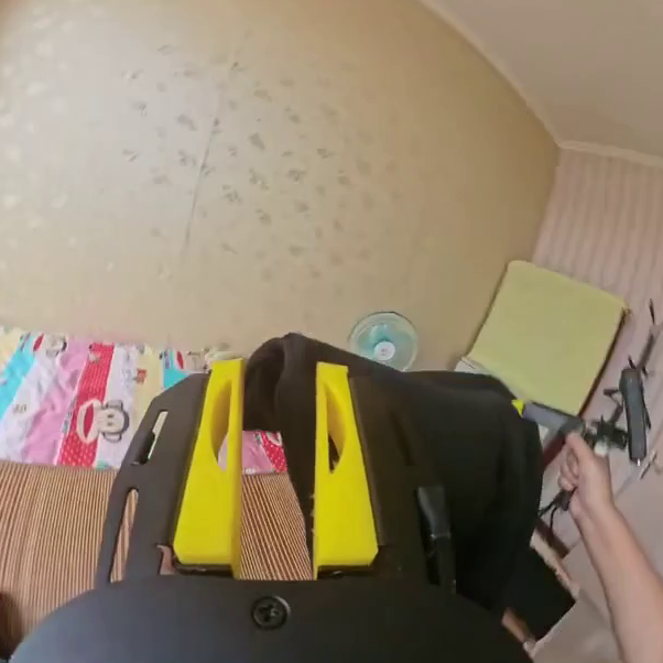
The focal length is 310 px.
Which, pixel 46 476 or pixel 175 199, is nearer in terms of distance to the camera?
pixel 46 476

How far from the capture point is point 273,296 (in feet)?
5.605

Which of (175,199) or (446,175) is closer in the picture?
(175,199)

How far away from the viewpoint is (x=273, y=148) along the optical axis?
1.418 m

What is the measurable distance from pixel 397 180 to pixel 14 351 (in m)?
2.260

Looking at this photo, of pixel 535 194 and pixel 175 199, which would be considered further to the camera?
pixel 535 194

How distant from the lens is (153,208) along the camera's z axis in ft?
4.047

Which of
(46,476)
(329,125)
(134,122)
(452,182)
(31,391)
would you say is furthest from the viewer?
(452,182)

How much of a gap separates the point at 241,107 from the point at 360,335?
138.7 cm

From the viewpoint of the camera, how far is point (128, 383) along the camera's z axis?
1069 millimetres

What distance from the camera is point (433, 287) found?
7.573 feet

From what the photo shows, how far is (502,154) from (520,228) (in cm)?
68.2

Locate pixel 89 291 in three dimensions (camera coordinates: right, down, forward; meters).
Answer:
(-1.139, -0.230, 1.192)

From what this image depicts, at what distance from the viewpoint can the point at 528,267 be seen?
245.3 centimetres

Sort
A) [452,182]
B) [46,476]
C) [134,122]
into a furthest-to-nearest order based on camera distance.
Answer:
[452,182], [134,122], [46,476]

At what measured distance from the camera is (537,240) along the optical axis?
266.6 centimetres

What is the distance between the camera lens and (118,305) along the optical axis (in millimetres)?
1290

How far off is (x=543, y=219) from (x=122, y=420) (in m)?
3.619

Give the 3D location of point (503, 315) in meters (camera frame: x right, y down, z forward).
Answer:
(1.526, -0.173, 2.557)

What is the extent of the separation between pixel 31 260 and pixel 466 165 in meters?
2.760

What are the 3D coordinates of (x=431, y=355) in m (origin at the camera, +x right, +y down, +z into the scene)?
(0.837, 0.181, 2.545)

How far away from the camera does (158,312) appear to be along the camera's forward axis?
140.5 cm

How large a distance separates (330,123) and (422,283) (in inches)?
48.90
